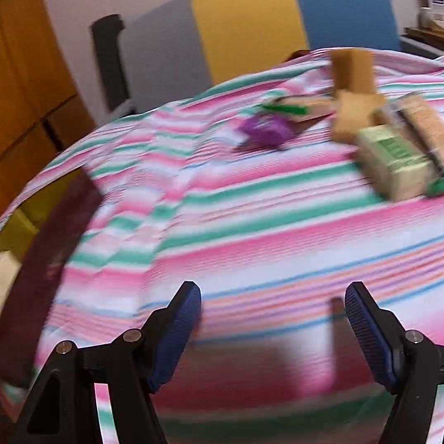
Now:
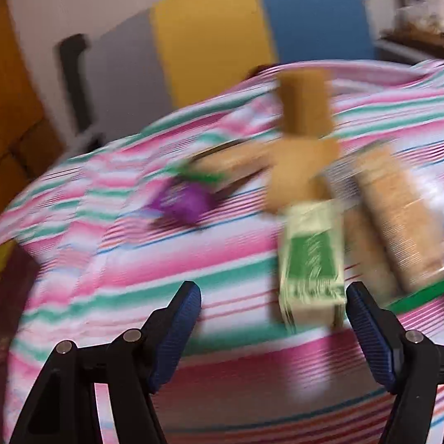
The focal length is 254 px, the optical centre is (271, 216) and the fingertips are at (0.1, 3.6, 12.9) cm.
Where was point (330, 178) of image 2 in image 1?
[384, 111]
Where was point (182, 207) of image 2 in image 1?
[270, 130]
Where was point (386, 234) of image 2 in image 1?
[426, 141]
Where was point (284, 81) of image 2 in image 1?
[336, 56]
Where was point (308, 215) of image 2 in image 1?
[373, 130]
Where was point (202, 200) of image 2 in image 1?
[286, 128]
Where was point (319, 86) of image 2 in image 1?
[365, 60]
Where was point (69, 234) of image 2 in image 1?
[142, 163]
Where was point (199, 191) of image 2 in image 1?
[283, 121]
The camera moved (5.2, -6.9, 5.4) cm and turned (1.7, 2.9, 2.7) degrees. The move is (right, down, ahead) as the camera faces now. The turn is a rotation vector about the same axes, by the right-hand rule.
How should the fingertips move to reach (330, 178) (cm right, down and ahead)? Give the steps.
Match in image 1: (384, 111)
Lens distortion: too large to triangulate
Estimated depth ≈ 15.1 cm
Right of the camera = (x - centre x) · depth / focal length = (330 - 271) · 15.1 / 254 = 3.5 cm
Down from the camera = (y - centre y) · depth / focal length = (178 - 216) · 15.1 / 254 = -2.3 cm
Offset = (right, down, depth) - fingertips = (3.5, -2.3, 15.1) - (0.1, 3.6, 12.9) = (3.4, -5.9, 2.2) cm
If I closed now, would that point be between the fingertips? no
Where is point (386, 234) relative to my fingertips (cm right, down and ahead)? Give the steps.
Match in image 1: (426, 141)
Lens distortion: too large to triangulate
Estimated depth ≈ 12.1 cm
Right of the camera ≈ 5.9 cm
Down from the camera ≈ 0.9 cm
Offset = (right, down, depth) - fingertips = (5.9, 0.9, 12.1) - (0.1, 3.6, 12.9) = (5.8, -2.7, -0.8) cm
If I closed now, would that point be between the fingertips? no
